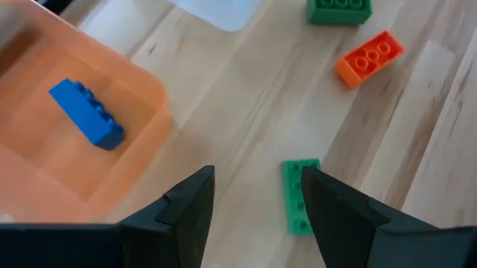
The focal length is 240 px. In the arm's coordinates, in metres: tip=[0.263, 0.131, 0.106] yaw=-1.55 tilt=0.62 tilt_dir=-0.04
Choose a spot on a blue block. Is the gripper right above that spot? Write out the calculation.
Blue block: pixel (88, 114)
Going straight down, the gripper lands at: (246, 190)
Offset right in the image ≈ -0.135 m
Offset up in the image ≈ 0.060 m
Image right, in the arm's axes = (cos(yaw), sin(yaw)) = (cos(-1.55), sin(-1.55)) = (0.021, -1.000)
Image up, in the arm's axes = (-sin(yaw), cos(yaw)) = (1.000, 0.021)
Move = offset right × image right + offset up × image up = -0.135 × (0.021, -1.000) + 0.060 × (1.000, 0.021) = (0.057, 0.136) m
Target = tip + move = (0.263, 0.131) + (0.057, 0.136) = (0.320, 0.267) m
Distance to move = √(0.057² + 0.136²) = 0.147 m
Lined up (within 0.02 m)? 0.147 ≥ 0.02, so no
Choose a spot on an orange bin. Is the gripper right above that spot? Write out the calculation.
Orange bin: pixel (142, 112)
Going straight down, the gripper lands at: (246, 190)
Offset right in the image ≈ -0.101 m
Offset up in the image ≈ 0.074 m
Image right, in the arm's axes = (cos(yaw), sin(yaw)) = (cos(-1.55), sin(-1.55)) = (0.021, -1.000)
Image up, in the arm's axes = (-sin(yaw), cos(yaw)) = (1.000, 0.021)
Move = offset right × image right + offset up × image up = -0.101 × (0.021, -1.000) + 0.074 × (1.000, 0.021) = (0.072, 0.103) m
Target = tip + move = (0.263, 0.131) + (0.072, 0.103) = (0.335, 0.234) m
Distance to move = √(0.072² + 0.103²) = 0.126 m
Lined up (within 0.02 m)? 0.126 ≥ 0.02, so no
